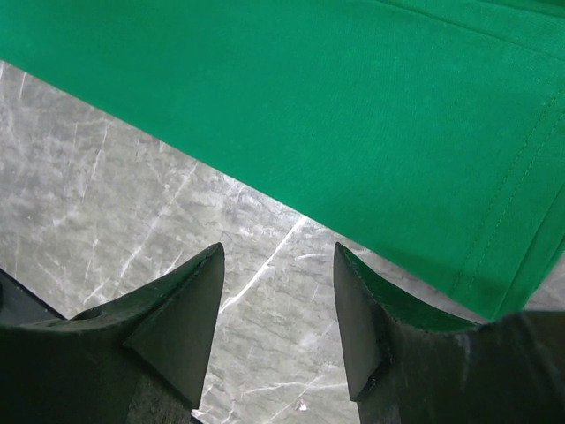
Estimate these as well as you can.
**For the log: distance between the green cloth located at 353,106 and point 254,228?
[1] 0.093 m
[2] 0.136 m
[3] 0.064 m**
[1] 0.093 m

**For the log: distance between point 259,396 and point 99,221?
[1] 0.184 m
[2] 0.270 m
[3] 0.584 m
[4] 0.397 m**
[1] 0.184 m

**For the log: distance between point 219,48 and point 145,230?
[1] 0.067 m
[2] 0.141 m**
[2] 0.141 m

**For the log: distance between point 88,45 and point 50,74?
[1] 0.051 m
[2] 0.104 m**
[1] 0.051 m

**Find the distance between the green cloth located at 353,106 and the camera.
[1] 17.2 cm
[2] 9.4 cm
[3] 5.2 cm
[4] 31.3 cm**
[1] 17.2 cm

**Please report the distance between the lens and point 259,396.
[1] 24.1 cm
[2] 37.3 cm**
[1] 24.1 cm

